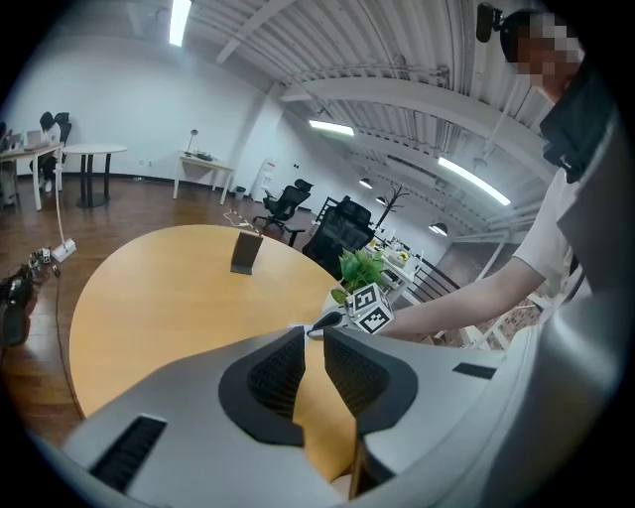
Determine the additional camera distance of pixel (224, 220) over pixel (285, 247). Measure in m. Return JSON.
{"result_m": 1.38}

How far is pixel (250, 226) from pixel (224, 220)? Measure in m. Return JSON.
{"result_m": 0.45}

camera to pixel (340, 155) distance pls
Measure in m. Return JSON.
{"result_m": 5.25}

